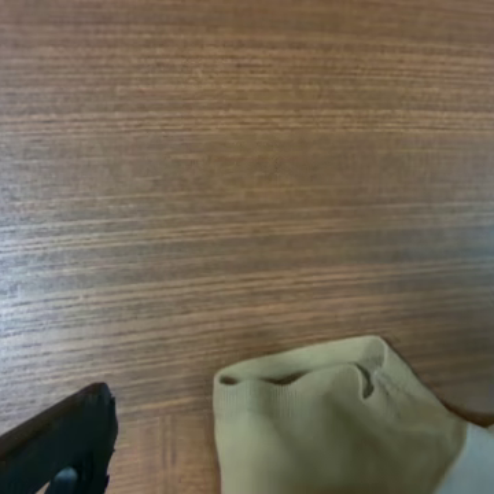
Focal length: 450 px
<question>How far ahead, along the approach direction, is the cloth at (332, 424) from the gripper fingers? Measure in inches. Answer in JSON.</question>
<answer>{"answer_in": 2.2}</answer>
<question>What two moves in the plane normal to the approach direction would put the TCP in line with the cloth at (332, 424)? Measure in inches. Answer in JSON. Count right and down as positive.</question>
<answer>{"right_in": 0.3, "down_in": 2.6}</answer>
